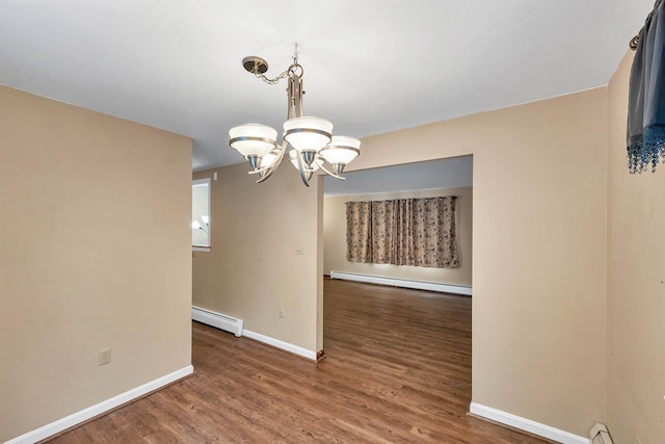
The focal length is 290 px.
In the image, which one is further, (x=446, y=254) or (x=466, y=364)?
(x=446, y=254)

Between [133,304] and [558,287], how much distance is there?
3.21 metres

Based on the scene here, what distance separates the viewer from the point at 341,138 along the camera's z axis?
1.46 meters

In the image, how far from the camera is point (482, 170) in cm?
216

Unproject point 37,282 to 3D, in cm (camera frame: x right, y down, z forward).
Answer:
(-198, 40, 193)

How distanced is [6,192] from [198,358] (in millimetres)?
2175

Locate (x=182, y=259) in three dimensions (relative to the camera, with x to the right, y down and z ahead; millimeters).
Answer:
(-1441, 359, 2758)

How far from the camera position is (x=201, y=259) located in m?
4.24

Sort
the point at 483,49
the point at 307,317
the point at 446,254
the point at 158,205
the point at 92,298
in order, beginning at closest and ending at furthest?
the point at 483,49
the point at 92,298
the point at 158,205
the point at 307,317
the point at 446,254

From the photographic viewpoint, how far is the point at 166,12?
1.16 metres

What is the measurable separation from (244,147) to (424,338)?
3.41 m

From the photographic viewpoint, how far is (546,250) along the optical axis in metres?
1.94

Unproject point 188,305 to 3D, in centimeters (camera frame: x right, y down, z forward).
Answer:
(-141, 81, 281)

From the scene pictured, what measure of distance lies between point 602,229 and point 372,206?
5.74m

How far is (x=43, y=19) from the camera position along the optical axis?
1.21 m

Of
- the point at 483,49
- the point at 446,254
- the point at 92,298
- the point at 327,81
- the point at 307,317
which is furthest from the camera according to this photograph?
the point at 446,254

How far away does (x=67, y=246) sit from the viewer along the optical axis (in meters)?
2.06

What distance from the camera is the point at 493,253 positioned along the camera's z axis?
6.97 feet

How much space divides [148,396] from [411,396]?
2.22 meters

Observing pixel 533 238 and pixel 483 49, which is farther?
pixel 533 238

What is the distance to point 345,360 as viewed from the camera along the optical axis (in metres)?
3.09

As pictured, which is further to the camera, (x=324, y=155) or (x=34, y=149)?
(x=34, y=149)

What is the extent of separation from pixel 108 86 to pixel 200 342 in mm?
2887
